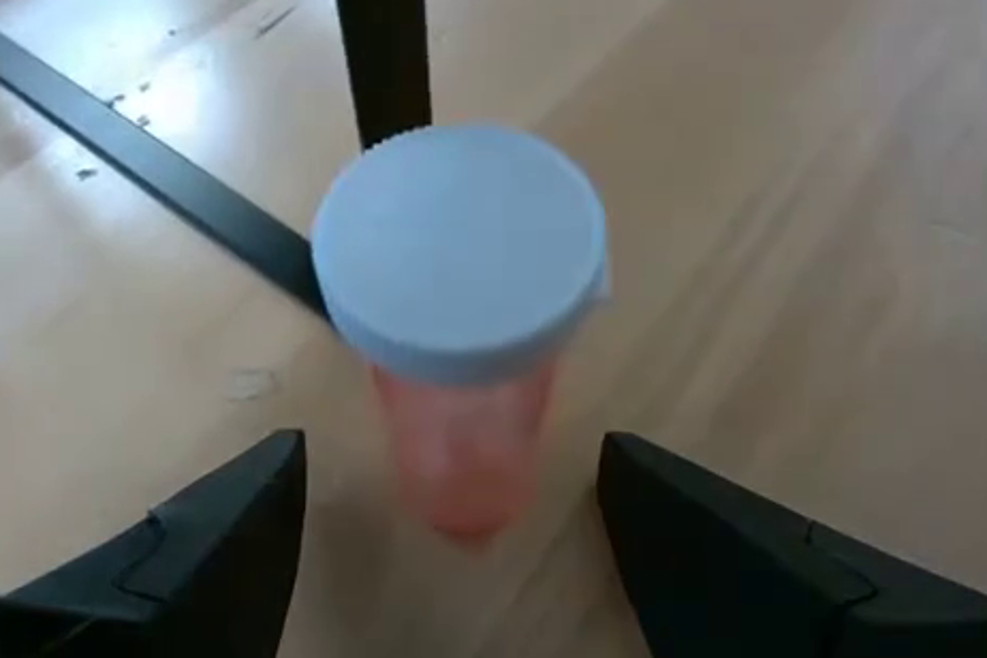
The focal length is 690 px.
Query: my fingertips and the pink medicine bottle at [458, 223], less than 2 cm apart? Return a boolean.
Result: false
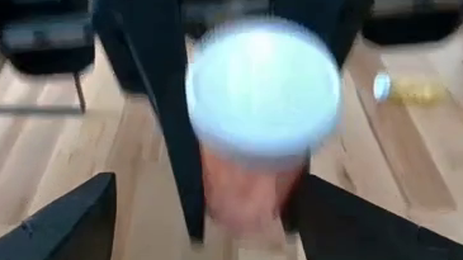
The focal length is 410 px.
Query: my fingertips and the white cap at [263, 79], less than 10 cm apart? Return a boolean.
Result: true
